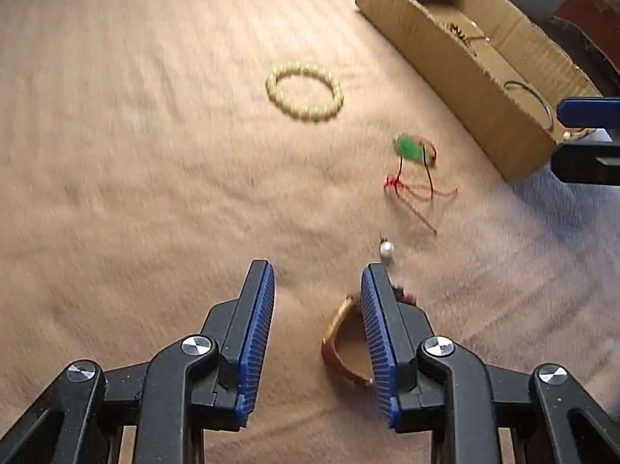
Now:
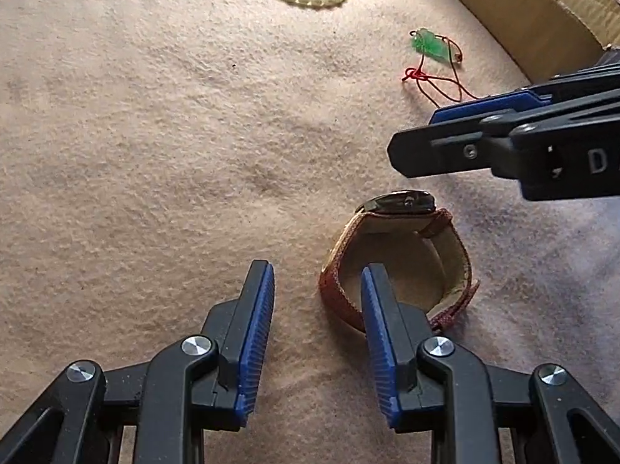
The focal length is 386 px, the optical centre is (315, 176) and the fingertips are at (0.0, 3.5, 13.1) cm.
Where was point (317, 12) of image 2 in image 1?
[316, 125]
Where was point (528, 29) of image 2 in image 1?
[494, 124]
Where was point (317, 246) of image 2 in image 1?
[319, 323]
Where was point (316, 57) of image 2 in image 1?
[316, 169]
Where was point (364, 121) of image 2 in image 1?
[354, 224]
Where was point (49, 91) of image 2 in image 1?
[104, 199]
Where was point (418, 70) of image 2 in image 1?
[396, 178]
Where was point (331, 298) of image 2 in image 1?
[331, 360]
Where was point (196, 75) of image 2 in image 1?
[223, 190]
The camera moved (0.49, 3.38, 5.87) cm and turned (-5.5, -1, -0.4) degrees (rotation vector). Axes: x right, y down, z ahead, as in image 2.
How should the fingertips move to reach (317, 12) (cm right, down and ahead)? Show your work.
Same point in image 1: (316, 125)
Lens distortion: too large to triangulate
Depth ≈ 21.4 cm
Right of the camera ≈ 0.1 cm
Down from the camera ≈ -9.7 cm
From the fingertips = (right, down, depth) - fingertips = (0.1, -9.7, 21.4) - (0.0, 3.5, 13.1) = (0.1, -13.2, 8.3) cm
Between the fingers? no
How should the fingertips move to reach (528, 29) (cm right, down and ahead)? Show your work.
Same point in image 1: (494, 124)
Lens distortion: too large to triangulate
Depth ≈ 22.2 cm
Right of the camera ≈ 14.7 cm
Down from the camera ≈ -10.2 cm
From the fingertips = (right, down, depth) - fingertips = (14.7, -10.2, 22.2) - (0.0, 3.5, 13.1) = (14.7, -13.7, 9.1) cm
Between the fingers? no
